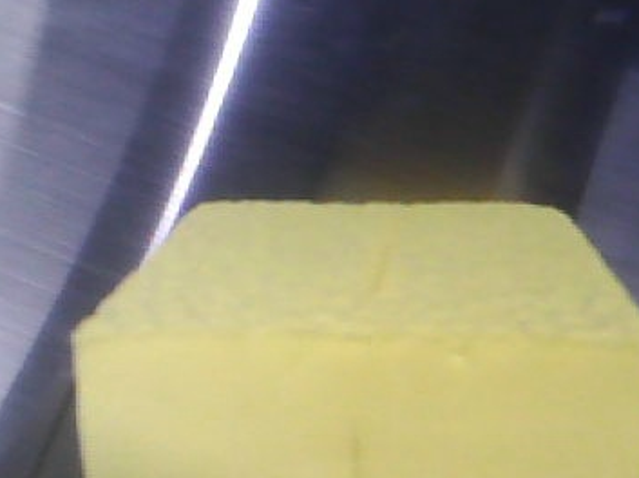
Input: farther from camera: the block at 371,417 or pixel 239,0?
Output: pixel 239,0
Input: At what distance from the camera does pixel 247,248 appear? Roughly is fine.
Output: approximately 4 inches
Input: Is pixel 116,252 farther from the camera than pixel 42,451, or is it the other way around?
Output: pixel 116,252
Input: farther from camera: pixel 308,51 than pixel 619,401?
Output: yep
